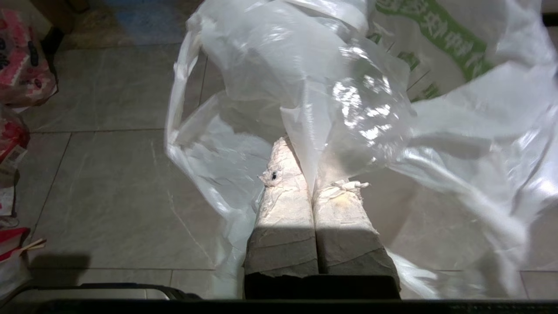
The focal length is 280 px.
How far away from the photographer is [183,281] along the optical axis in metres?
0.682

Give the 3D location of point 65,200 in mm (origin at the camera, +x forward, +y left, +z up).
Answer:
(800, 620, -123)

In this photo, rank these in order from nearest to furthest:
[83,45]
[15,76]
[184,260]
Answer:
[184,260]
[15,76]
[83,45]

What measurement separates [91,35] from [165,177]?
749 millimetres

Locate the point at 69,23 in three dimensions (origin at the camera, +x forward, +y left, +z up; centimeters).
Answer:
(111.9, 85.2, 54.1)

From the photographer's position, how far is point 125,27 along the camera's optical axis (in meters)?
1.113

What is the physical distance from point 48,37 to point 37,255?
823mm

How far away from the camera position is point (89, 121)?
91.8cm

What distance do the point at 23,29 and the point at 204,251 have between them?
918mm

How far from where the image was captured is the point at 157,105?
925 mm

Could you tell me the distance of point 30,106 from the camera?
0.954 meters

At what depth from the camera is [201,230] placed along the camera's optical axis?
735mm

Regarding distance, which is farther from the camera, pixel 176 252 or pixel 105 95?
pixel 105 95

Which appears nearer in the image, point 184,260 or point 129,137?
point 184,260

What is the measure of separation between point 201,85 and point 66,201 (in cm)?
53.3

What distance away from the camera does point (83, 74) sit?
39.94 inches

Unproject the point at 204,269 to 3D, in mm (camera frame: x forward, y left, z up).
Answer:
(692, 190, -276)

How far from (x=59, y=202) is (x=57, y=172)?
0.104 metres

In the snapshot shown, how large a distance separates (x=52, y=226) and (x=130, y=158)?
0.271 meters

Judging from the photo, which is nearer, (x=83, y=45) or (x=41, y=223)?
(x=41, y=223)

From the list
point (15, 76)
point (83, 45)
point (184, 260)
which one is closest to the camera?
point (184, 260)

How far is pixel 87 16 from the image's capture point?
1160 mm

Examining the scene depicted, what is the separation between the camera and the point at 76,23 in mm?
1144
